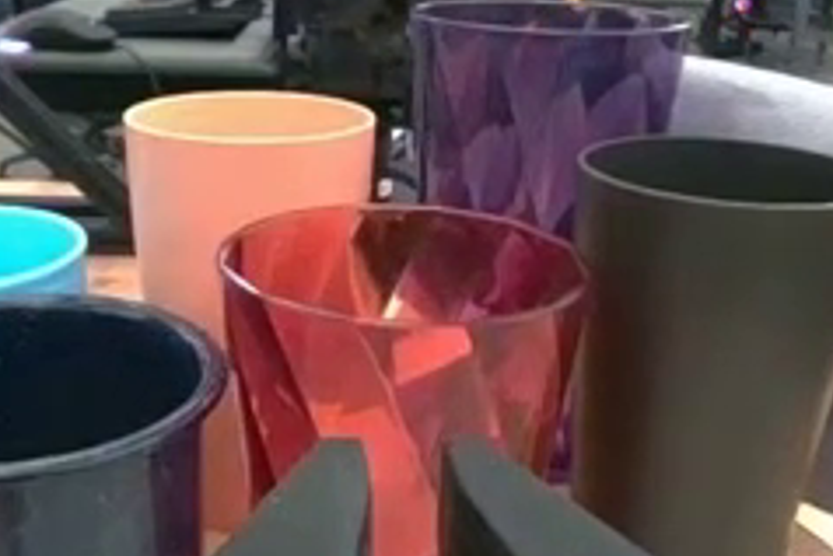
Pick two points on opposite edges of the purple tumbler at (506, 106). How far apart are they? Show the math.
True size ≈ 7.5 cm
Edge pixels: (419, 91), (650, 132)
Apparent size = √((650 - 419)² + (132 - 91)²) = 235 px
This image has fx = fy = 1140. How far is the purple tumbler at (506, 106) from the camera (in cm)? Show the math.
Distance from the camera = focal length × true size / apparent size = 1140 × 7.5 / 235 = 36.4 cm
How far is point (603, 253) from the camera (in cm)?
30.3
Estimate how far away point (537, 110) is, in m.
0.36
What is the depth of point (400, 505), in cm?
26.5
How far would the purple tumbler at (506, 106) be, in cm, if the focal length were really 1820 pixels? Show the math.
Distance from the camera = focal length × true size / apparent size = 1820 × 7.5 / 235 = 58.1 cm
